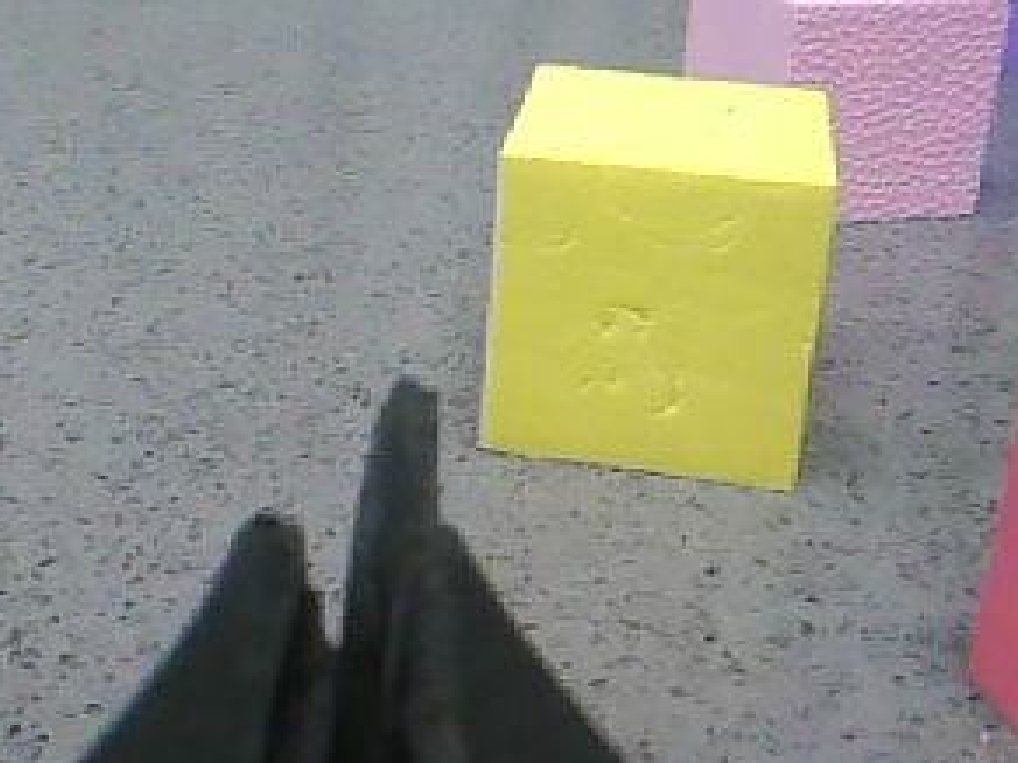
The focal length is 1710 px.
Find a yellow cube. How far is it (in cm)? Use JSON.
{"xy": [662, 201], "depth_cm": 30.7}
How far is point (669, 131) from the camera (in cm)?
32.5
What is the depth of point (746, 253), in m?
0.31
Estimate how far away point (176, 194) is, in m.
0.46
